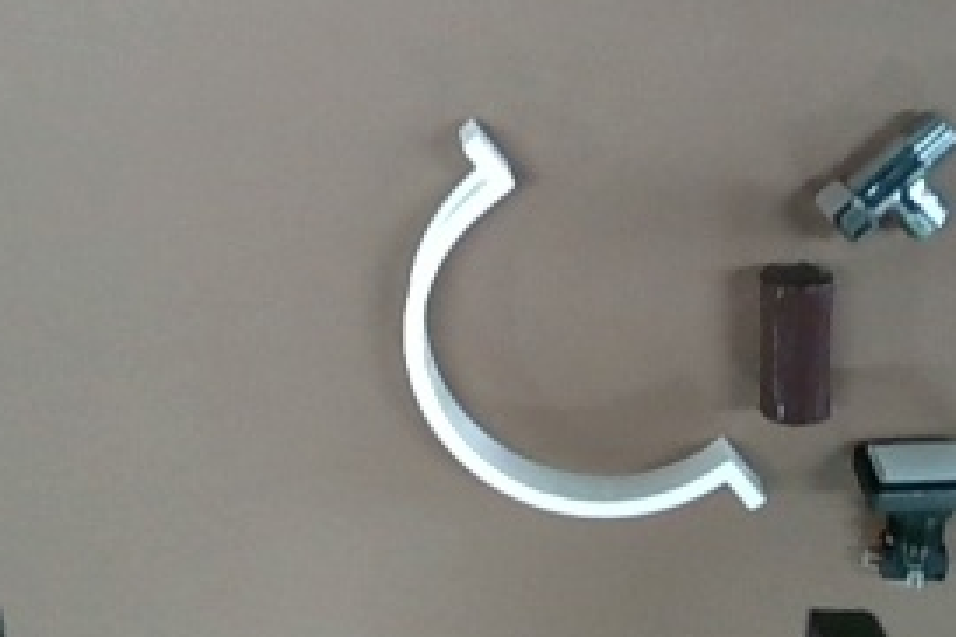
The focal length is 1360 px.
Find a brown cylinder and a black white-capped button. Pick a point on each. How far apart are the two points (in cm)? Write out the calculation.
Brown cylinder: pixel (793, 344), depth: about 54.3 cm
Black white-capped button: pixel (919, 491), depth: about 55.6 cm
Offset in the image plane: about 8.3 cm
Depth offset = 55.6 - 54.3 = 1.3 cm
Distance = sqrt(offset in the image plane^2 + depth offset^2) = sqrt(8.3^2 + 1.3^2) = 8.4 cm
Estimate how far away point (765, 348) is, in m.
0.554
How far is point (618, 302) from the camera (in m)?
0.565
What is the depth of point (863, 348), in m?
0.569
